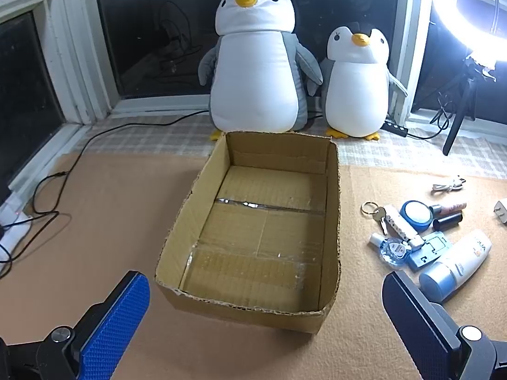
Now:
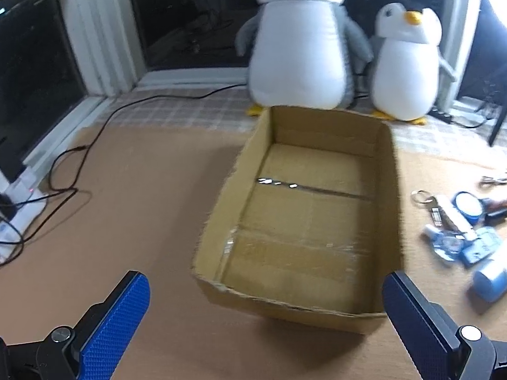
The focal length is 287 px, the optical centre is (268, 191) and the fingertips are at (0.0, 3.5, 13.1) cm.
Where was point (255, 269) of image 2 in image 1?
[212, 278]
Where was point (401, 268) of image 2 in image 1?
[340, 274]
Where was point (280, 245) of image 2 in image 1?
[235, 257]
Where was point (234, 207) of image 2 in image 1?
[193, 225]
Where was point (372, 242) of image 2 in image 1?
[320, 252]
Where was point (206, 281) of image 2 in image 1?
[168, 288]
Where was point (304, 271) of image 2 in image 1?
[256, 279]
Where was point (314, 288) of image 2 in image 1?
[265, 293]
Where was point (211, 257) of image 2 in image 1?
[173, 269]
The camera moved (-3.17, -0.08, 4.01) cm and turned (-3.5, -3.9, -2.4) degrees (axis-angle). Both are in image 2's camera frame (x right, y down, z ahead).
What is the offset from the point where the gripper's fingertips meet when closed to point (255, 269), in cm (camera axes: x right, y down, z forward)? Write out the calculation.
Same point in image 1: (212, 278)
Lens distortion: too large to triangulate
Estimated depth ≈ 27.9 cm
Right of the camera ≈ -1.4 cm
Down from the camera ≈ 7.8 cm
Offset = (right, down, depth) - fingertips = (-1.4, 7.8, 27.9) - (0.0, 3.5, 13.1) = (-1.4, 4.3, 14.8) cm
Between the fingers? no
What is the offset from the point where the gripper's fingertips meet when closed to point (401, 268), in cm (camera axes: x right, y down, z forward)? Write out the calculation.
Same point in image 1: (340, 274)
Lens distortion: too large to triangulate
Estimated depth ≈ 21.4 cm
Right of the camera ≈ 11.1 cm
Down from the camera ≈ 6.4 cm
Offset = (right, down, depth) - fingertips = (11.1, 6.4, 21.4) - (0.0, 3.5, 13.1) = (11.1, 2.9, 8.3) cm
Between the fingers? no
